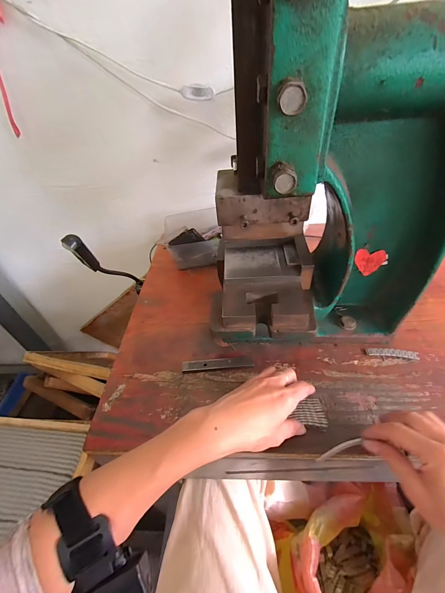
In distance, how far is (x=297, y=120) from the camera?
19.6 centimetres

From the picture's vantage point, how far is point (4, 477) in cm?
46.5

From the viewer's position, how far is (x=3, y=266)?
79.7cm

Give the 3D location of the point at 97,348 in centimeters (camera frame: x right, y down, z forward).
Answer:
(-51.2, 21.4, 111.7)

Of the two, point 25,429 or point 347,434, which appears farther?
point 25,429

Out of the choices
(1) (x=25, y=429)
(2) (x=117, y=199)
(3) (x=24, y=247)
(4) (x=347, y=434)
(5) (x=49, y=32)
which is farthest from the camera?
(3) (x=24, y=247)

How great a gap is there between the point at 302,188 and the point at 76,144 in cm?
55.7

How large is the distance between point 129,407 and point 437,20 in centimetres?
47.5

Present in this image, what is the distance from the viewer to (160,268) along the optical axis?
0.587 metres

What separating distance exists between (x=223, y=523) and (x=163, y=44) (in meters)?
0.722

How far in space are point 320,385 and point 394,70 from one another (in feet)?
1.076

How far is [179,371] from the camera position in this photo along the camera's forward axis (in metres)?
0.397

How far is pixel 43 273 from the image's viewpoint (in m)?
0.904

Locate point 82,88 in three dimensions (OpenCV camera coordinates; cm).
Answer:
(-25.6, -38.1, 50.0)

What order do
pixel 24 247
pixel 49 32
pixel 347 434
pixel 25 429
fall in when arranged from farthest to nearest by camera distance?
pixel 24 247 > pixel 25 429 > pixel 49 32 > pixel 347 434

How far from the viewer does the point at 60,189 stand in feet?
2.075

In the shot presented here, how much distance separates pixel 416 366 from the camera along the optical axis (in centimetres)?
36.9

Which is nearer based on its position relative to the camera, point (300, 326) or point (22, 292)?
point (300, 326)

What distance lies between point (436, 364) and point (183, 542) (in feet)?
1.390

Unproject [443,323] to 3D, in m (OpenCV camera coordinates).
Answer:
(0.335, 0.041, 0.413)

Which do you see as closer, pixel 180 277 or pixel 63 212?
pixel 180 277

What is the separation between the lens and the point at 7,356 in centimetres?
116.7

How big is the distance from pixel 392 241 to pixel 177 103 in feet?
1.371
